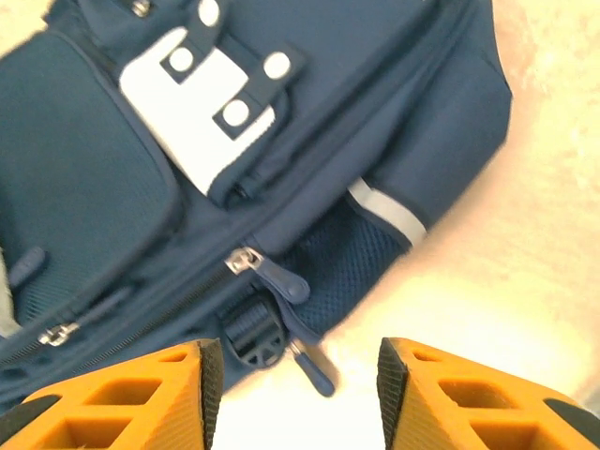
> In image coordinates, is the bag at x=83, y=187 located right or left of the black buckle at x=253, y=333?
left
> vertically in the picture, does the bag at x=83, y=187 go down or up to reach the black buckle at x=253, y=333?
down
